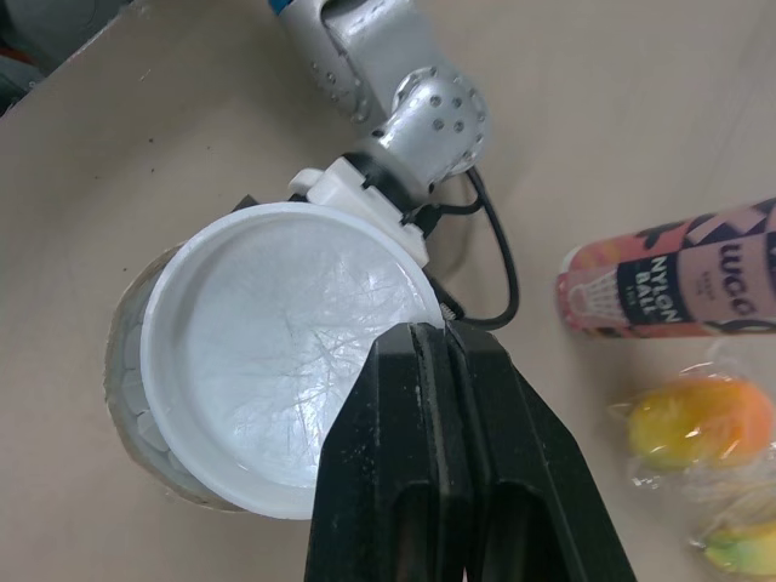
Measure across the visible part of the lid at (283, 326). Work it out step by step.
True size ≈ 6.3 cm
Edge pixels: (186, 466), (358, 219)
Apparent size = √((358 − 186)² + (466 − 219)²) = 301 px
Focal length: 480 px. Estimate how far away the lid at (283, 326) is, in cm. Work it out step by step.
Distance = focal length × true size ÷ apparent size = 480 × 6.3 ÷ 301 = 10.0 cm
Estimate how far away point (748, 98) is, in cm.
43.5
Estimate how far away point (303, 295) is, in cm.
10.8
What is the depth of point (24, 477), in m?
0.206
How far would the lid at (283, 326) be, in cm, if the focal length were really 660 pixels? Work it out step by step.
Distance = focal length × true size ÷ apparent size = 660 × 6.3 ÷ 301 = 13.8 cm
